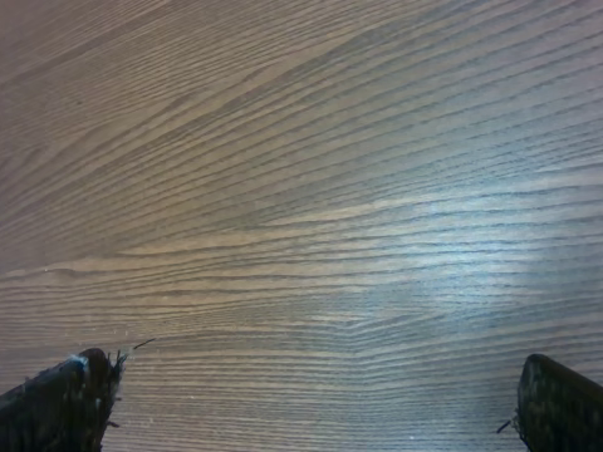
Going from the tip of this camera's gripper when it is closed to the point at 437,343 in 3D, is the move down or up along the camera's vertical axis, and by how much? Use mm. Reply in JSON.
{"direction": "down", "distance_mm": 34}

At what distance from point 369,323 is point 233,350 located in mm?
102

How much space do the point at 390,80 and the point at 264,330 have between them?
0.19 m

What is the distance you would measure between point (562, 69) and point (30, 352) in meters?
0.47

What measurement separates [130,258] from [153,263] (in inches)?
1.03

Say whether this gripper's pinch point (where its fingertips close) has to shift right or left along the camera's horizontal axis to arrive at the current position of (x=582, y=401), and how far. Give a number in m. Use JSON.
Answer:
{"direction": "right", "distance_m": 0.045}

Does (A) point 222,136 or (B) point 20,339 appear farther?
(B) point 20,339

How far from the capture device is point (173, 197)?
332 mm

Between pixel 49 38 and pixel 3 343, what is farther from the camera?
pixel 49 38

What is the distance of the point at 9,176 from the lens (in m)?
0.43

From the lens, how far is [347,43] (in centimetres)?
28.4

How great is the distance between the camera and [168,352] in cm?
31.5

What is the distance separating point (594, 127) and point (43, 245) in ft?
1.46

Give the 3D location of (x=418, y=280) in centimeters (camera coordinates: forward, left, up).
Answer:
(24.2, -7.1, -3.3)

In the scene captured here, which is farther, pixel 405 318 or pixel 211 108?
pixel 211 108

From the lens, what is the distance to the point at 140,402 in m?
0.32

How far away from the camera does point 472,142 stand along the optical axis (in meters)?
0.24

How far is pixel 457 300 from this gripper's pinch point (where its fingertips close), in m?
0.16

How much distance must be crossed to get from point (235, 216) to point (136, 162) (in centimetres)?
11.6

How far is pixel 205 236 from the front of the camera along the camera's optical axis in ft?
1.03

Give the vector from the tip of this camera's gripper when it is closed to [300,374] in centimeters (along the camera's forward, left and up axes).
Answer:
(17.2, 0.5, -6.3)

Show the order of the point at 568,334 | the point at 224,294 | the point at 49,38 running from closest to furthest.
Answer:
the point at 568,334
the point at 224,294
the point at 49,38

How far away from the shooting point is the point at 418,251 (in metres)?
0.24

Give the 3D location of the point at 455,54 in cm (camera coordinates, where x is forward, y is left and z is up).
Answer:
(25.0, -9.7, 10.8)

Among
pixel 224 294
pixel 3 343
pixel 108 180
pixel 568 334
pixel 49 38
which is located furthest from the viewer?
pixel 49 38

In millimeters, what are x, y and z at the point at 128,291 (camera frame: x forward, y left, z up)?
(339, 140, -54)

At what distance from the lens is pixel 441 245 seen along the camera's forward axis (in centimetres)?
23.9
